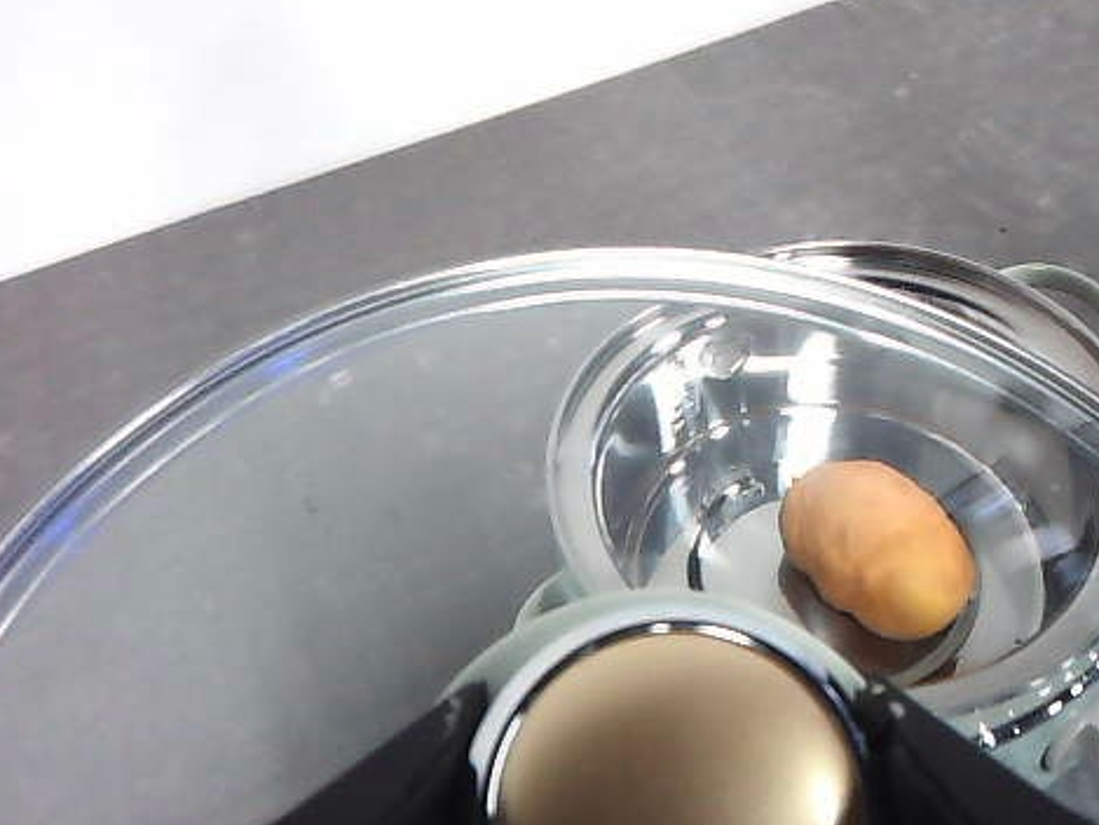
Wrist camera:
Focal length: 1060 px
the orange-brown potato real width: 0.06 m
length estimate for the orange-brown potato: 0.09 m
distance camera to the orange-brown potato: 0.44 m
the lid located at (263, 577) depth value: 0.57 m
